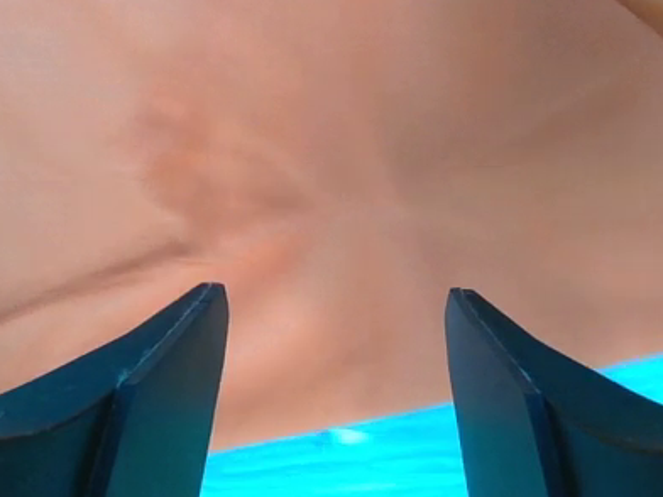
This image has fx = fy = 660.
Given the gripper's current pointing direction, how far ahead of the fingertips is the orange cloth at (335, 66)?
About 11.3 cm.
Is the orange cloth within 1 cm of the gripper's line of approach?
No.
